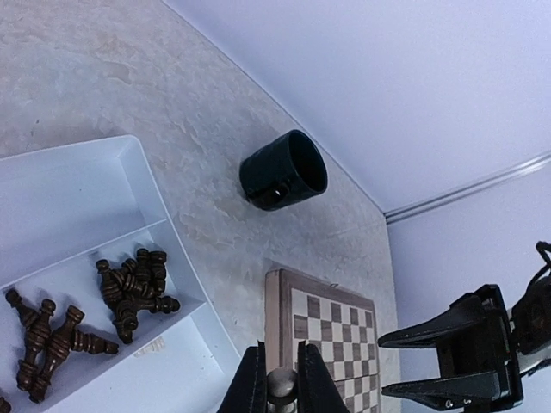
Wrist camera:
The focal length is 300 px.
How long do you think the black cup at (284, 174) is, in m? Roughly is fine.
0.12 m
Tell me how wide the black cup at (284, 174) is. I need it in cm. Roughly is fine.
8 cm
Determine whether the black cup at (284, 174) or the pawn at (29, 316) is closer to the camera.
The pawn
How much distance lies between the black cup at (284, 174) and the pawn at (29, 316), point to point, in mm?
290 mm
